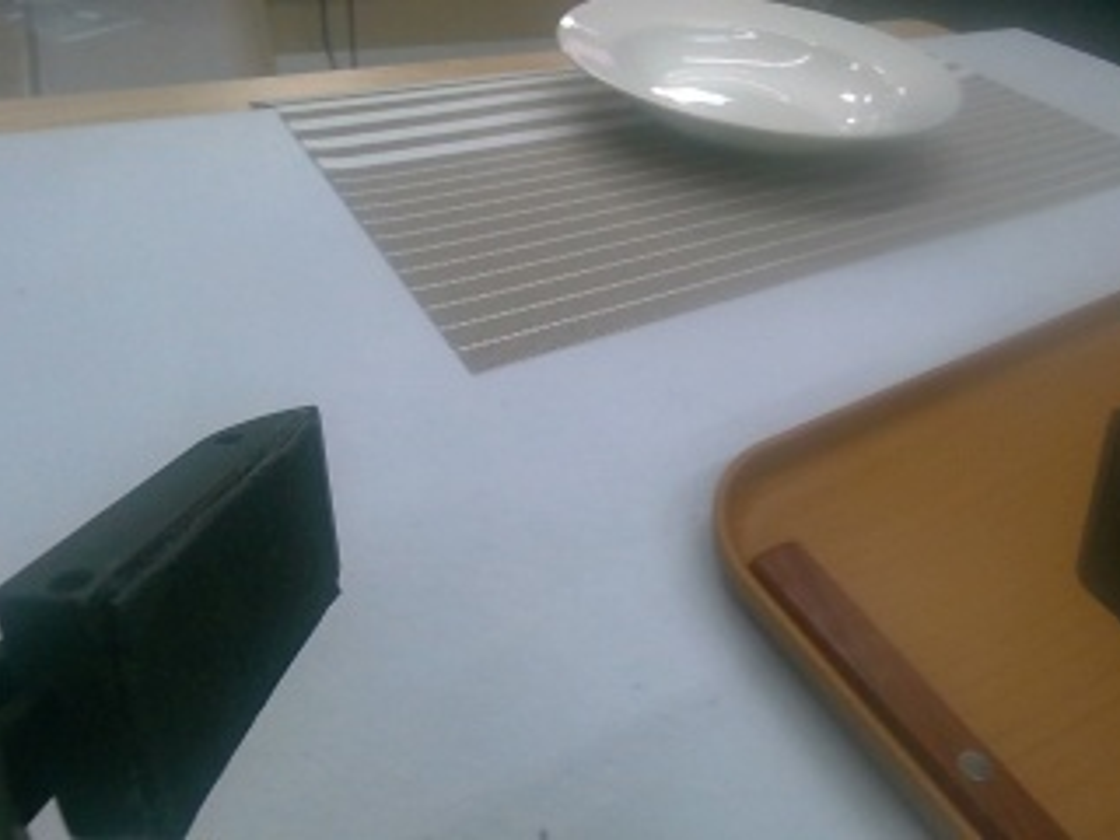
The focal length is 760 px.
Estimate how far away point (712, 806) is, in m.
0.15
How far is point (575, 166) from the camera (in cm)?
35.7
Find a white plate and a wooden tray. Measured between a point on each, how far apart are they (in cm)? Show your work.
White plate: at (771, 78), depth ≈ 45.2 cm
Wooden tray: at (901, 516), depth ≈ 21.3 cm
Difference across the image ≈ 23.1 cm
Depth difference = 45.2 - 21.3 = 23.9 cm
Straight-line distance = √(difference across the image² + depth difference²) = √(23.1² + 23.9²) = 33.2 cm
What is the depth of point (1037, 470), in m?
0.23
